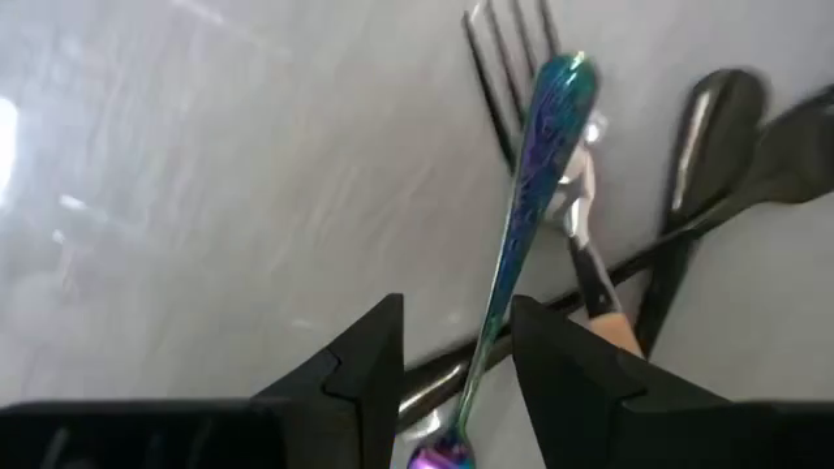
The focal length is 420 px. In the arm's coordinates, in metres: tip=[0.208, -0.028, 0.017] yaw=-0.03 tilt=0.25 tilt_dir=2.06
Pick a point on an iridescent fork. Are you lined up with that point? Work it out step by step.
Iridescent fork: at (529, 223)
Going straight down, the gripper lands at: (463, 286)
Error right in the image ≈ 0.019 m
Error up in the image ≈ 0.022 m
Image right, in the arm's axes = (cos(yaw), sin(yaw)) = (cos(-0.03), sin(-0.03)) = (1.000, -0.030)
Image up, in the arm's axes = (-sin(yaw), cos(yaw)) = (0.030, 1.000)
Move = error right × image right + error up × image up = 0.019 × (1.000, -0.030) + 0.022 × (0.030, 1.000) = (0.020, 0.021) m
New position = tip + move = (0.208, -0.028) + (0.020, 0.021) = (0.228, -0.007) m
Length of the move = √(0.020² + 0.021²) = 0.029 m
Lined up (within 0.02 m)? 0.029 ≥ 0.02, so no
